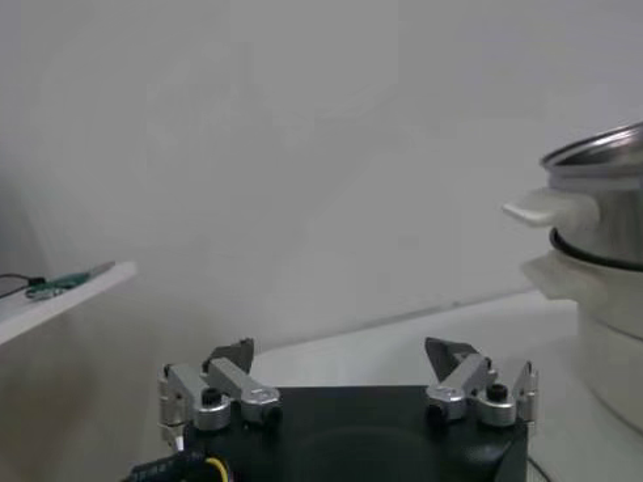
Query: How far does the camera sit from the point at (406, 38)?
Result: 59.9 cm
Query: How far does the camera sit from the point at (324, 296)?
Result: 69.9 cm
Query: How far does the camera sit from the point at (198, 315)?
Result: 73.3 cm
Query: How far does the camera sit from the point at (625, 178)?
Result: 27.2 cm
